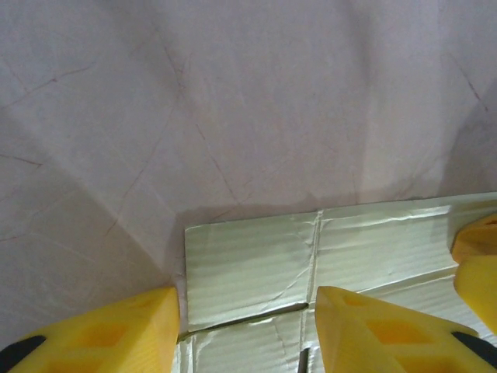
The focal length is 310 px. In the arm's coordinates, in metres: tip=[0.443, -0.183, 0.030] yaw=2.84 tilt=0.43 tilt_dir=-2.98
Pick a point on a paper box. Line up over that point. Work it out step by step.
Paper box: pixel (248, 264)
Spot straight below the gripper: (236, 288)
Offset right in the picture ~ 0.005 m
Offset up in the picture ~ 0.008 m
Picture right, in the arm's axes = (cos(yaw), sin(yaw)) = (cos(2.84), sin(2.84)) = (-0.955, 0.297)
Picture up, in the arm's axes = (-sin(yaw), cos(yaw)) = (-0.297, -0.955)
Move = offset right * picture right + offset up * picture up = 0.005 * (-0.955, 0.297) + 0.008 * (-0.297, -0.955) = (-0.007, -0.006) m
Target = tip + move = (0.443, -0.183) + (-0.007, -0.006) = (0.436, -0.189) m
Distance to move = sqrt((-0.007)**2 + (-0.006)**2) = 0.009 m
Lined up before the move (within 0.02 m)? 0.009 < 0.02, so yes
